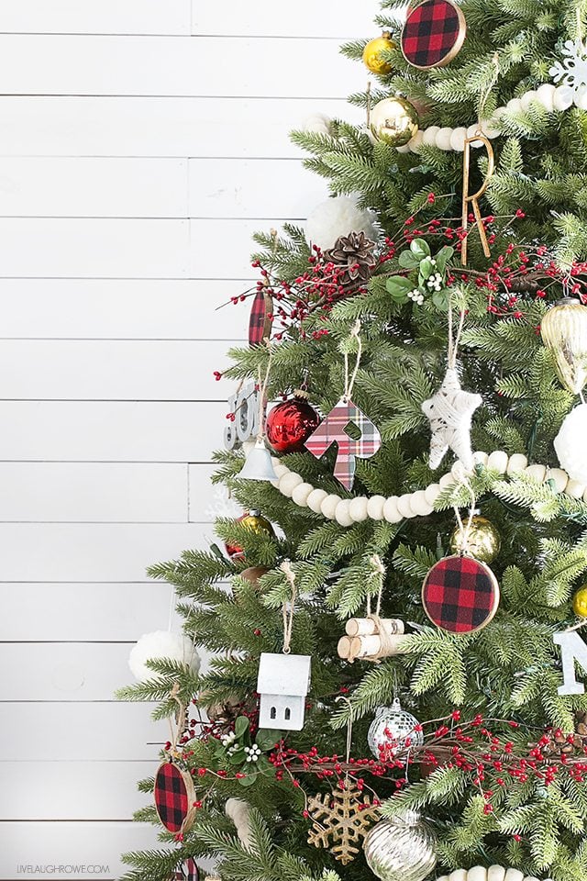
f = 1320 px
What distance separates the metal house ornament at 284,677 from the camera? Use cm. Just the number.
168.3
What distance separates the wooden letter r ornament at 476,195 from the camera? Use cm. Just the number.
166.3
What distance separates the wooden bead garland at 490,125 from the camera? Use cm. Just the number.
169.8
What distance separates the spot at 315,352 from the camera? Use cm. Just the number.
183.8
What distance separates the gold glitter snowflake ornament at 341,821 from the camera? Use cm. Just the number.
169.1
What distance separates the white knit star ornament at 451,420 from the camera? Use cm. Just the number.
159.3
